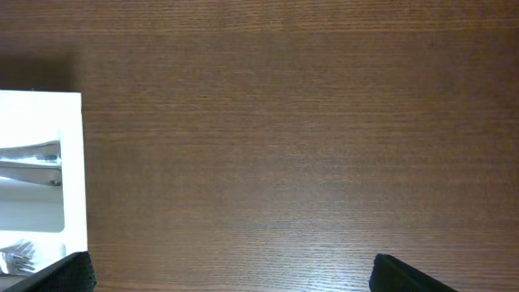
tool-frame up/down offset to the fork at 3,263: down: 5.6 inches
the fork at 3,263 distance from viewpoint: 11.3 inches
